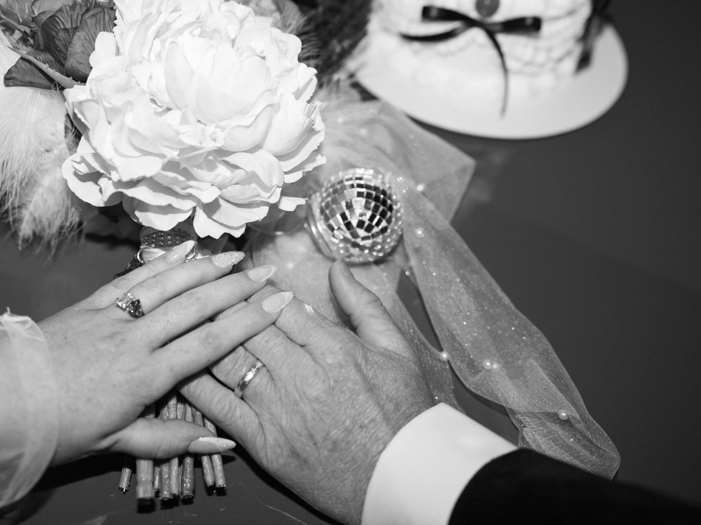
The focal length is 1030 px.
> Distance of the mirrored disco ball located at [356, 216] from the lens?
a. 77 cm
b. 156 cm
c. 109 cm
a.
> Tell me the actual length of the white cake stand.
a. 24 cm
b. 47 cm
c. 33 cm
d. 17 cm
a.
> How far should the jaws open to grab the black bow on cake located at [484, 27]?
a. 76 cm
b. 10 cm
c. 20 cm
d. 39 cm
b.
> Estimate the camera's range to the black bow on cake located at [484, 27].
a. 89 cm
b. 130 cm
a.
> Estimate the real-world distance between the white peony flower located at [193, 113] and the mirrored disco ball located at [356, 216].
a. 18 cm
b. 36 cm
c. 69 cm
a.
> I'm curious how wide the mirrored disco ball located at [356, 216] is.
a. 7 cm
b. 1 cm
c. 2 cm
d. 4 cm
a.
